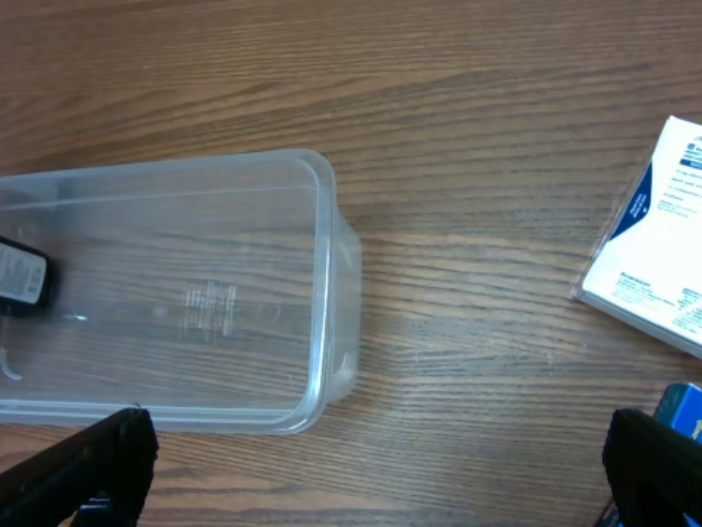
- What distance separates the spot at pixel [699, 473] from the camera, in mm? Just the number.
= 65
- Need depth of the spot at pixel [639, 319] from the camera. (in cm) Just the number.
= 23.3
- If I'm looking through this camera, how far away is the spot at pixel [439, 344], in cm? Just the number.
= 29.1
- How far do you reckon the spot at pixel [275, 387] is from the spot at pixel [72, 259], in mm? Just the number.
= 203
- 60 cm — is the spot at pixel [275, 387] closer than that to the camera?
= yes
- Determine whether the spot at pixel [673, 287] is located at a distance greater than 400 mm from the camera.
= no
